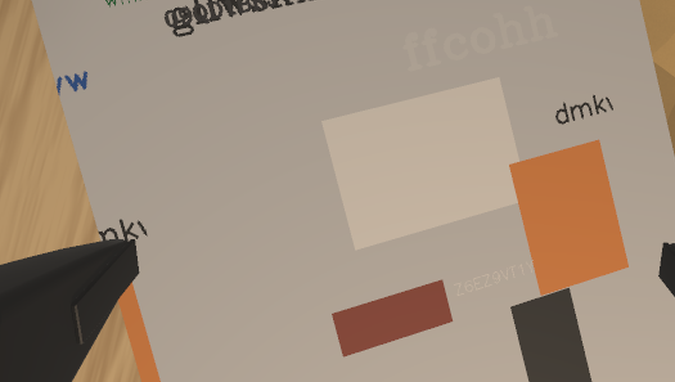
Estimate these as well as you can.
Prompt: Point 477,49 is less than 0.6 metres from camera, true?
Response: Yes

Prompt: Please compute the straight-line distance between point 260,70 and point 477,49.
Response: 0.078 metres

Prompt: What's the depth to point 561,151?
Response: 0.251 metres

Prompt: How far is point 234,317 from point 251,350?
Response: 0.013 metres

